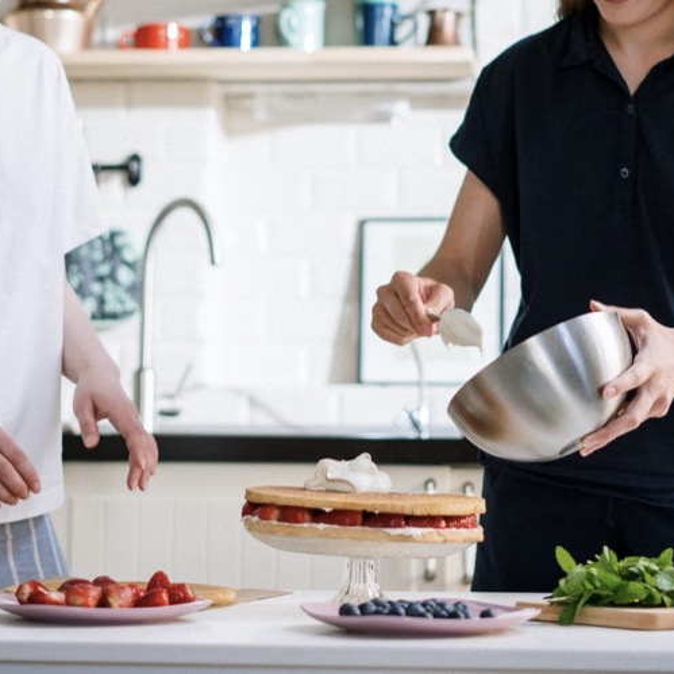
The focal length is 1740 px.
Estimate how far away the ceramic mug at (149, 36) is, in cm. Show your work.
Edges: (119, 36), (190, 36)
True span ≈ 15.6 cm
Span in pixels = 190 − 119 = 71 px
Distance from the camera = focal length × true span / span in pixels = 1740 × 15.6 / 71 = 382.3 cm
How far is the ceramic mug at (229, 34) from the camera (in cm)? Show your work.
Edges: (204, 31), (260, 31)
True span ≈ 12.3 cm
Span in pixels = 260 − 204 = 56 px
Distance from the camera = focal length × true span / span in pixels = 1740 × 12.3 / 56 = 382.2 cm
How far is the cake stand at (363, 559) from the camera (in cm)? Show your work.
Edges: (242, 524), (482, 536)
True span ≈ 20.8 cm
Span in pixels = √((482 − 242)² + (536 − 524)²) = 240 px
Distance from the camera = focal length × true span / span in pixels = 1740 × 20.8 / 240 = 150.8 cm
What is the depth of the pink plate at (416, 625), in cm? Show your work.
Edges: (305, 614), (534, 614)
True span ≈ 16.9 cm
Span in pixels = 534 − 305 = 229 px
Distance from the camera = focal length × true span / span in pixels = 1740 × 16.9 / 229 = 128.4 cm
